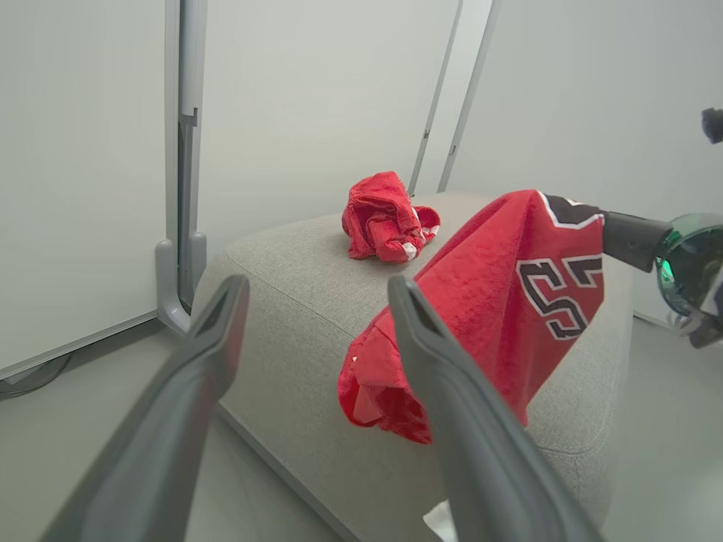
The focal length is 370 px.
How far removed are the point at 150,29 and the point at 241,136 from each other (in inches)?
10.34

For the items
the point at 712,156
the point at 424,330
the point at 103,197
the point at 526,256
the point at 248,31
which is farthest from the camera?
the point at 712,156

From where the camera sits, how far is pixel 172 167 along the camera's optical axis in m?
0.68

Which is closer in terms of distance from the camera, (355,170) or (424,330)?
(424,330)

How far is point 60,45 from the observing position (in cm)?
45.1

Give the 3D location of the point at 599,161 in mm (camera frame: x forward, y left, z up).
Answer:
(1188, -742, 345)

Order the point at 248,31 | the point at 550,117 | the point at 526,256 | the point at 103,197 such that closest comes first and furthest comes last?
the point at 526,256 < the point at 103,197 < the point at 248,31 < the point at 550,117

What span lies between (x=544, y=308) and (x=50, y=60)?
65.9 centimetres

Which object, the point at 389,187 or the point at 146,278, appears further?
the point at 146,278

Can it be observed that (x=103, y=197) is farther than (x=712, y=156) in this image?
No

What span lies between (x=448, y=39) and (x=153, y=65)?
3.578ft

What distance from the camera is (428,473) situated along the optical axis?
352 millimetres

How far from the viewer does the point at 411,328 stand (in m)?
0.09

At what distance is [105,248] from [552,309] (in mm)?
704

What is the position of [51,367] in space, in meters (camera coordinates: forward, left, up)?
(0.659, 0.603, -0.190)

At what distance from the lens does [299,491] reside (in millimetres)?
519

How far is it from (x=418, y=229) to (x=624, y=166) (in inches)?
39.98

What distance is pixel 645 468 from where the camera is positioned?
0.77m

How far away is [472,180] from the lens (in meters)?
1.44

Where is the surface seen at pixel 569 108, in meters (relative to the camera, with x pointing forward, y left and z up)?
(1.189, -0.658, 0.516)

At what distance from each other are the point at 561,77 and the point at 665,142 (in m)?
0.35

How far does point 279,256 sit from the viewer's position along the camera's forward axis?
20.22 inches

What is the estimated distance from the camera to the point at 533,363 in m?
0.23
